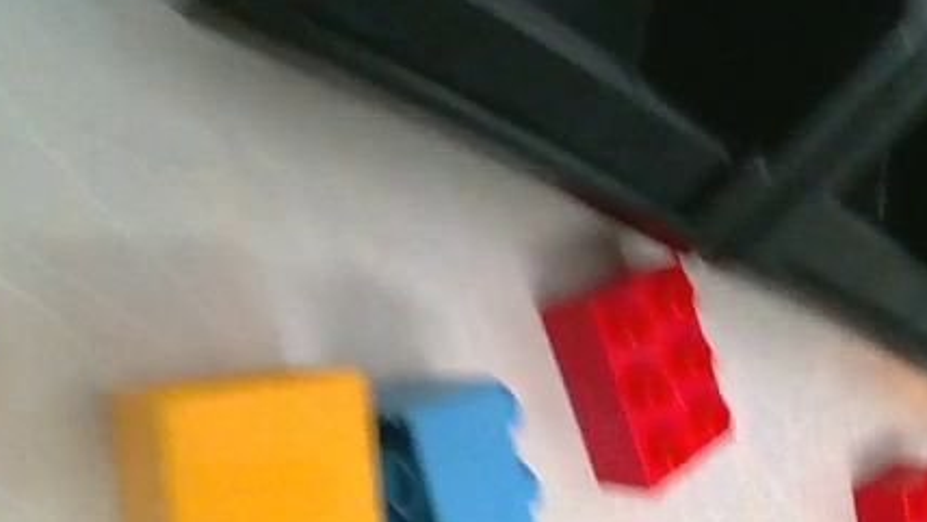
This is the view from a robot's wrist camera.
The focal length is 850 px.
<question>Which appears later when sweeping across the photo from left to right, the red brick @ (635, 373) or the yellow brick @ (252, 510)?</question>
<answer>The red brick.</answer>
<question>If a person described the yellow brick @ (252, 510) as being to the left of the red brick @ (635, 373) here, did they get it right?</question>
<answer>Yes.</answer>
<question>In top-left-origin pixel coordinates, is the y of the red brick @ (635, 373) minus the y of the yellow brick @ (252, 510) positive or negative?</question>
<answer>Negative.</answer>
